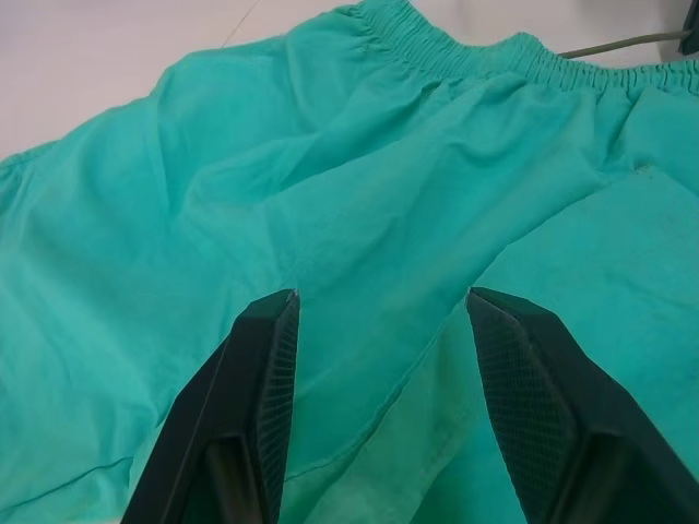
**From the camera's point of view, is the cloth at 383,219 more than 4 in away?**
yes

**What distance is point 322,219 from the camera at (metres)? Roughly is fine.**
Maybe 0.19 m.

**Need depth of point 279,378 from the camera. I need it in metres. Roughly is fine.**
0.08 m, roughly.

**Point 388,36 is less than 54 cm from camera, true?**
yes

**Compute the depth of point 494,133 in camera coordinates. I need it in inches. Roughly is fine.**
Maybe 7 in.

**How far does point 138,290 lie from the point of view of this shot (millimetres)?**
It's 194 mm away.

